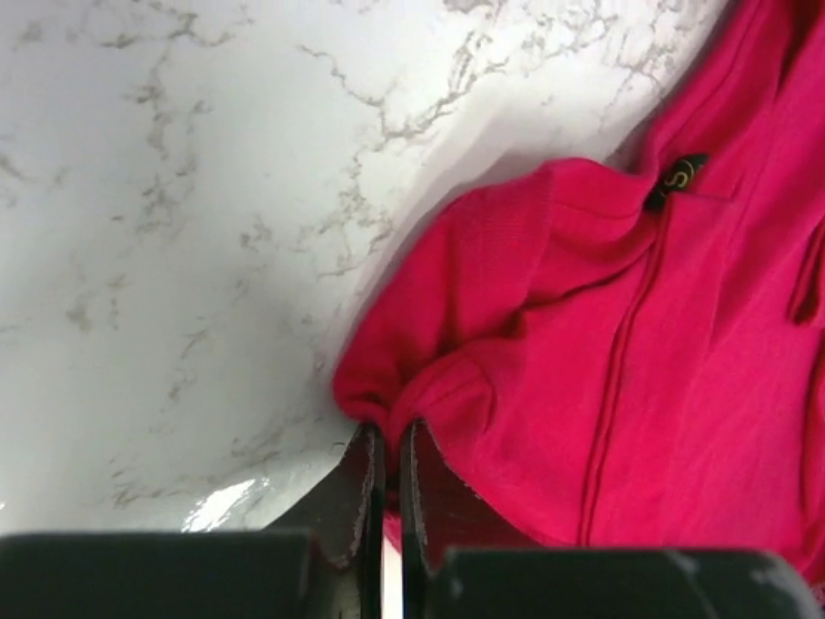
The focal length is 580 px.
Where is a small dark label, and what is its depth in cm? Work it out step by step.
Pixel: (677, 177)
Endpoints: (646, 209), (701, 154)
Apparent size = √((701 − 646)² + (209 − 154)²) = 78 px
Actual size ≈ 2.5 cm
Distance = focal length × actual size / apparent size = 580 × 2.5 / 78 = 18.6 cm
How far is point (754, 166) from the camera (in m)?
0.212
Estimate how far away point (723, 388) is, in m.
0.285
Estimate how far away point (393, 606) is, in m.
0.094
